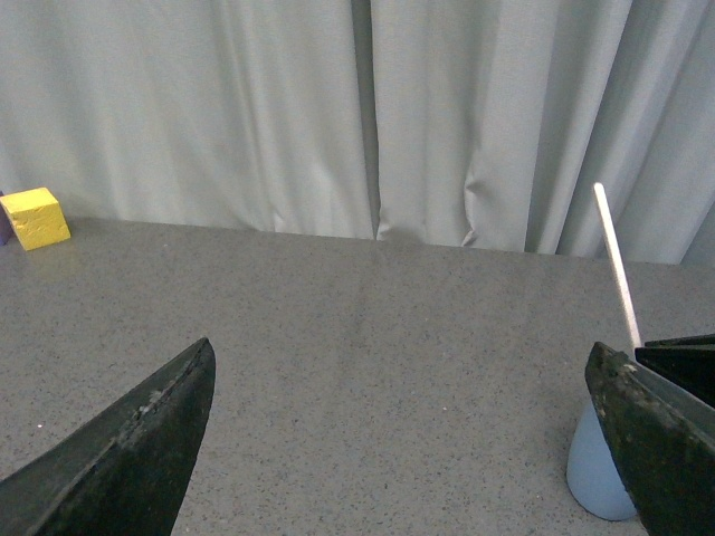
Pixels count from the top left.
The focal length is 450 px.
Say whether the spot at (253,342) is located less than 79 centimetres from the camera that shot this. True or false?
True.
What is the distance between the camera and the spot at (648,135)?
About 60.5 centimetres from the camera.
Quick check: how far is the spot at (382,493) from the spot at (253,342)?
About 21.7 centimetres, straight-line.
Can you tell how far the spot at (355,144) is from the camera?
I'd say 60.6 centimetres.
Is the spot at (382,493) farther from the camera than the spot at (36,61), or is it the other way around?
The spot at (36,61), by depth.
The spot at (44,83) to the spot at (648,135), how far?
My estimate is 81.1 centimetres.
